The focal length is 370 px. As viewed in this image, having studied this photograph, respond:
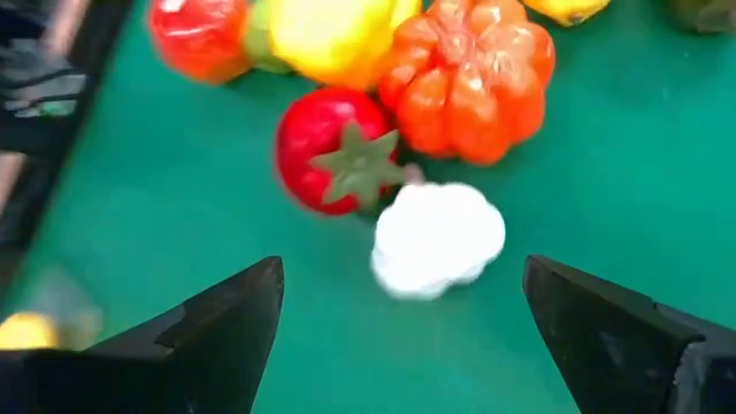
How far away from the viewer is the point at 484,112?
162 millimetres

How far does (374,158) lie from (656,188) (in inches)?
5.21

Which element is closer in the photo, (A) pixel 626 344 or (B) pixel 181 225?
(A) pixel 626 344

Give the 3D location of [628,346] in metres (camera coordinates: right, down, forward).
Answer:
(0.048, 0.026, 0.069)

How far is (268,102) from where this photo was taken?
0.293m

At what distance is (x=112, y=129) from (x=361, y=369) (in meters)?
0.370

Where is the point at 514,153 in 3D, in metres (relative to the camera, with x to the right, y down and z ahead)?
(0.076, -0.030, 0.202)

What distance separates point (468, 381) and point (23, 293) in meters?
0.505

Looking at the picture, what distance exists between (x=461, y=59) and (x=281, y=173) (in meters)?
0.107

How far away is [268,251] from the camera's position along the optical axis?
270 millimetres

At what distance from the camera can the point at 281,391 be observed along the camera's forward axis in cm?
24.6

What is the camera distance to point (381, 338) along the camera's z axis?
220mm

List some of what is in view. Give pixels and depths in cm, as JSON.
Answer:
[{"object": "orange-red tomato", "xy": [467, 78], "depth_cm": 16.3}, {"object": "white garlic", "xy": [437, 239], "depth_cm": 16.7}, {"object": "red tomato", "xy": [339, 150], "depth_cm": 18.2}]

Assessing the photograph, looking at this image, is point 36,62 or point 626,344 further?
point 36,62

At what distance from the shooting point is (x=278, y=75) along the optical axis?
29.3 centimetres

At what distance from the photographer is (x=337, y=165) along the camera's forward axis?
18.4 centimetres

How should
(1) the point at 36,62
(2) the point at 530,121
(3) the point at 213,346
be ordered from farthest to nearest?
(1) the point at 36,62 → (2) the point at 530,121 → (3) the point at 213,346

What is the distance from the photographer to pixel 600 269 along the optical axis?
0.577 feet
